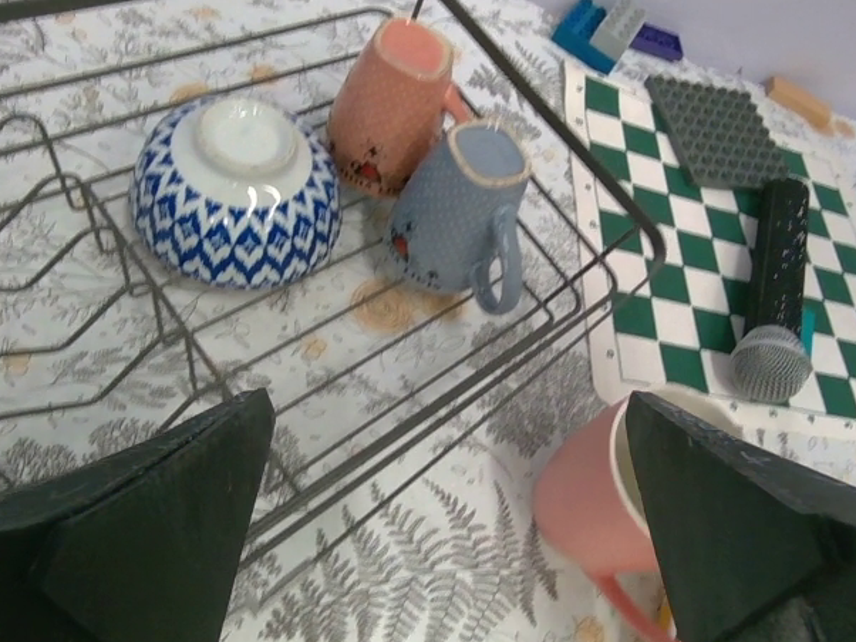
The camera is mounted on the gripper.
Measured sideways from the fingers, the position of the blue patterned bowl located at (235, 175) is 105mm left.
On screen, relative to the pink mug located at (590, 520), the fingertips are higher.
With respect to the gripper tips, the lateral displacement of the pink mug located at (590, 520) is 67mm right.
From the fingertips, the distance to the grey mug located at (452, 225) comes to 185mm.
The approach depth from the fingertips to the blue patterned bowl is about 167mm.
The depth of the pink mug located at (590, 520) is 290mm.
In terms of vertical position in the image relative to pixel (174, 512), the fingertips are further up.
